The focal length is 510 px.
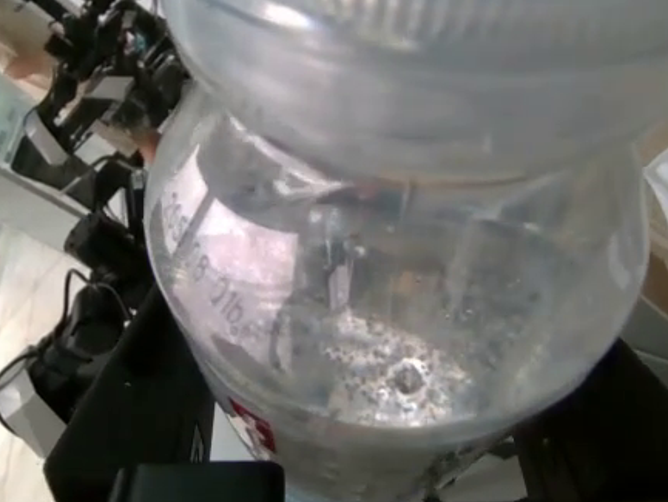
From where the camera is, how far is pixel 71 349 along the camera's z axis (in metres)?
0.581

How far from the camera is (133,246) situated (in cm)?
58.8

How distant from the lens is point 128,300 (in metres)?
0.595

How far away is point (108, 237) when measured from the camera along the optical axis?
0.570 m

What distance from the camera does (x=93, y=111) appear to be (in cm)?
139.5
